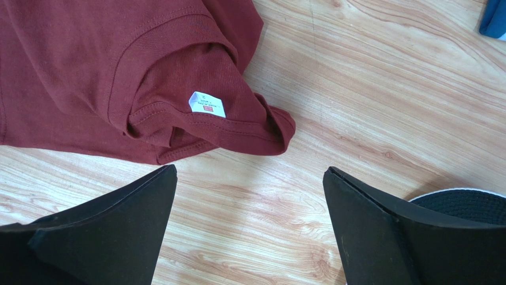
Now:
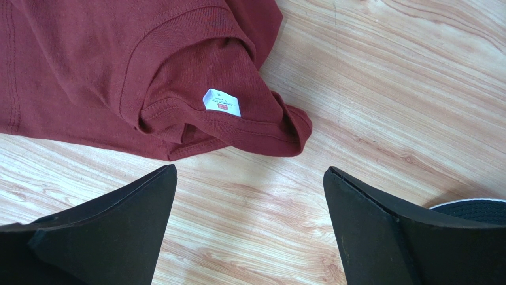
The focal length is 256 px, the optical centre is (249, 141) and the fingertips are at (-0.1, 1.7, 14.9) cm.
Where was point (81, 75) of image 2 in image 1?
[69, 82]
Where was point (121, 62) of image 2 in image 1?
[109, 69]
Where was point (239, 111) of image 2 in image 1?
[224, 112]
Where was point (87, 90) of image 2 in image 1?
[76, 97]
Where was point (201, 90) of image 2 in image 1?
[187, 93]
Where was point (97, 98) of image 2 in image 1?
[86, 105]
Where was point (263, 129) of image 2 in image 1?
[247, 129]
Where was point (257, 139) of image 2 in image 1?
[242, 138]
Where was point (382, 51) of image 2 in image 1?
[358, 53]
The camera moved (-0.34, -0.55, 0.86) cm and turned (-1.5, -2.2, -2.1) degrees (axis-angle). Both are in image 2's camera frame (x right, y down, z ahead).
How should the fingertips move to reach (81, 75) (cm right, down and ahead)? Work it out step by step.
Same point in image 1: (69, 82)
Lens distortion: small
Corrected for the turn = (69, 82) rotated by (1.5, 2.2, 2.1) degrees = (85, 70)
Disparity in y = 70 - 75 = -5 px, too small to triangulate
Estimated depth ≈ 20.9 cm
Right of the camera ≈ -13.9 cm
Down from the camera ≈ -5.5 cm
Offset = (right, down, depth) - fingertips = (-13.9, -5.5, 20.9) - (-0.1, 1.7, 14.9) = (-13.8, -7.2, 6.0) cm
Would the fingertips close on that exact spot? no
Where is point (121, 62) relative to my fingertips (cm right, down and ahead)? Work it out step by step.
Same point in image 1: (109, 69)
Lens distortion: small
Corrected for the turn = (109, 69) rotated by (1.5, 2.2, 2.1) degrees = (123, 58)
Disparity in y = 58 - 62 = -4 px, too small to triangulate
Estimated depth ≈ 19.9 cm
Right of the camera = (x - centre x) × depth / focal length = (121 - 249) × 19.9 / 256 = -9.9 cm
Down from the camera = (y - centre y) × depth / focal length = (62 - 141) × 19.9 / 256 = -6.1 cm
Offset = (right, down, depth) - fingertips = (-9.9, -6.1, 19.9) - (-0.1, 1.7, 14.9) = (-9.8, -7.8, 5.0) cm
Would the fingertips close on that exact spot? no
